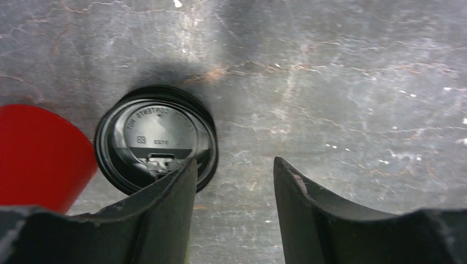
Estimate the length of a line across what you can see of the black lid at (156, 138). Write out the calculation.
Real size ≈ 9.0 cm
Opposite edges: (94, 142), (215, 136)
Size in the image = √((215 − 94)² + (142 − 136)²) = 121 px
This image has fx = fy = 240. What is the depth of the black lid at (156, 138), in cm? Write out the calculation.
Depth = focal length × real size / size in the image = 240 × 9.0 / 121 = 17.9 cm
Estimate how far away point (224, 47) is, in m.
0.181
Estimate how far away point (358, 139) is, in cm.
22.6
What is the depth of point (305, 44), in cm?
17.8
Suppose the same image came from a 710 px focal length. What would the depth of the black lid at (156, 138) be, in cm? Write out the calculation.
Depth = focal length × real size / size in the image = 710 × 9.0 / 121 = 52.8 cm
